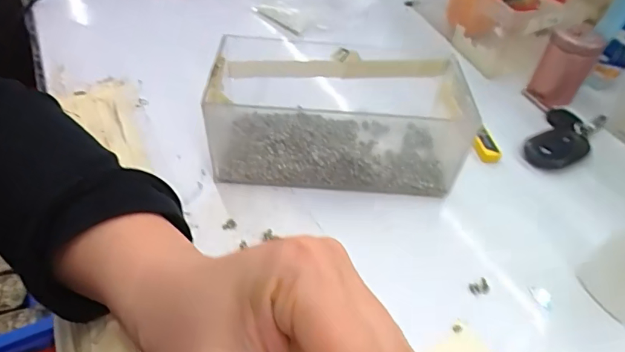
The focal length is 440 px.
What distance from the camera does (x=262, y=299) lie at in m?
0.14

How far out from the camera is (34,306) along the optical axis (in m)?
0.53

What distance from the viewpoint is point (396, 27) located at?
596 millimetres

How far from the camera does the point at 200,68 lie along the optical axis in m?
0.72

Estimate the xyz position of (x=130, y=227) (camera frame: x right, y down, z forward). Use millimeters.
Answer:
(-84, 24, 204)

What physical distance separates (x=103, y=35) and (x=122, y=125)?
400 mm

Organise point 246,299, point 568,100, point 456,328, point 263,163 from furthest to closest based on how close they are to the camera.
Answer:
point 568,100
point 263,163
point 456,328
point 246,299

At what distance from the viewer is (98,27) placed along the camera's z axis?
0.67m

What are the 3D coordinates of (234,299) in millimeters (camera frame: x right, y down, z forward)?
(-26, 41, 146)

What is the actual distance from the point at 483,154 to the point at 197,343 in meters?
0.28

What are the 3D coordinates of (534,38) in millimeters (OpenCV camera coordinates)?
(217, -134, 431)

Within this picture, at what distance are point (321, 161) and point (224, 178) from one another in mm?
73

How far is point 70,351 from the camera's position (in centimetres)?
23.2

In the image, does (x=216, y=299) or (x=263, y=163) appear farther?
(x=263, y=163)

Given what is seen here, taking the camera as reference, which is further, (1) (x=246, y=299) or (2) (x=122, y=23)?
(2) (x=122, y=23)

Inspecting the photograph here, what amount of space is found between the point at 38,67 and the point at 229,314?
0.38 m

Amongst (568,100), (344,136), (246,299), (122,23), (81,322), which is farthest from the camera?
(122,23)

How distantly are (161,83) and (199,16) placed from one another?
14.2cm

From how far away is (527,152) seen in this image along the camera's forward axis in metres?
0.37

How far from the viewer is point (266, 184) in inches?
12.79

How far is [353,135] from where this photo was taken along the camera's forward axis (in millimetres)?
359

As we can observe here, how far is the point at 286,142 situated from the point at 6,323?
1.424 feet

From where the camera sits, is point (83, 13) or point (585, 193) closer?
point (585, 193)
